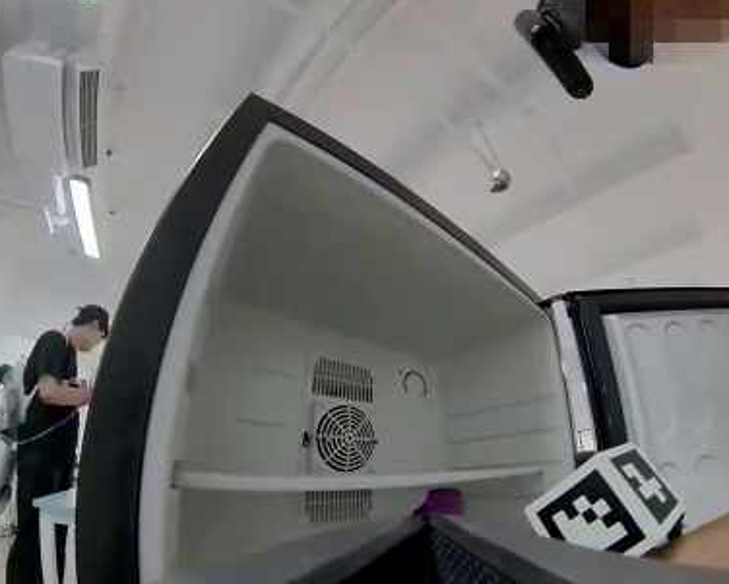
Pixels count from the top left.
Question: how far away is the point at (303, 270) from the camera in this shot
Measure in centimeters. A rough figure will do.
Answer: roughly 30 centimeters

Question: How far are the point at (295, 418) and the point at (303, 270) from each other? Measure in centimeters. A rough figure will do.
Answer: roughly 16 centimeters

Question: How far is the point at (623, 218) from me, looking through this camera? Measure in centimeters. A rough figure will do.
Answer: roughly 262 centimeters

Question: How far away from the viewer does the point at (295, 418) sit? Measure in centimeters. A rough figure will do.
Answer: roughly 32 centimeters

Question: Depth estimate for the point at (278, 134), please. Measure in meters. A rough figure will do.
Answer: roughly 0.19 meters

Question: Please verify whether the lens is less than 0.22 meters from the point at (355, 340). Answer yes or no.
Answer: no

